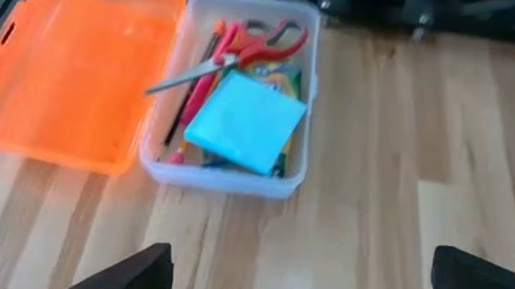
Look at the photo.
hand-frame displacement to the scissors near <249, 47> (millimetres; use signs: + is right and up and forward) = [-36, 48, 342]
